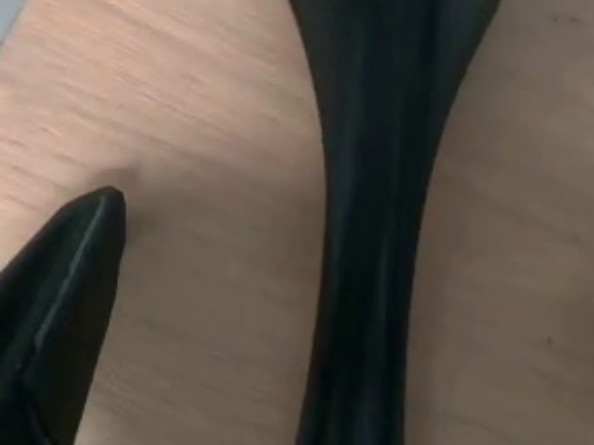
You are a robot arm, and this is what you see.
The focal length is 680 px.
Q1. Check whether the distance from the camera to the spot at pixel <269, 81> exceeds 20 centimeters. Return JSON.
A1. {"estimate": false}

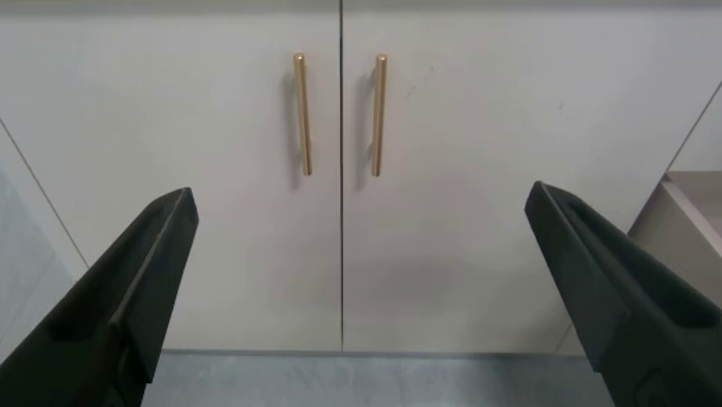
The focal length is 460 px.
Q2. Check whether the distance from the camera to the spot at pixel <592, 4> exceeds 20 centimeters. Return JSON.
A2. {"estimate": true}

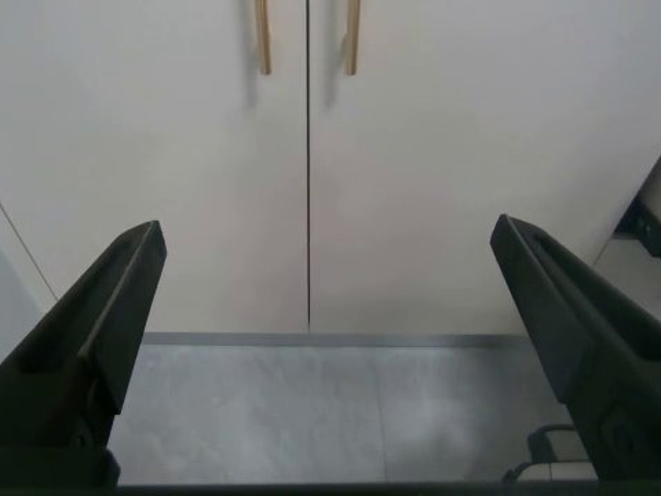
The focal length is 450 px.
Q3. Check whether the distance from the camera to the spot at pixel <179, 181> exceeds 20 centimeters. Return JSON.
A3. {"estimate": true}

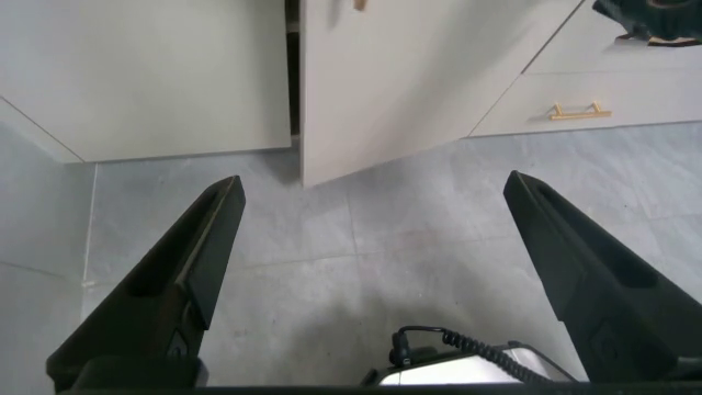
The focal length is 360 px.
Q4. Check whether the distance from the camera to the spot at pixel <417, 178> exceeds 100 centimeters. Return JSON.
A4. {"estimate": false}

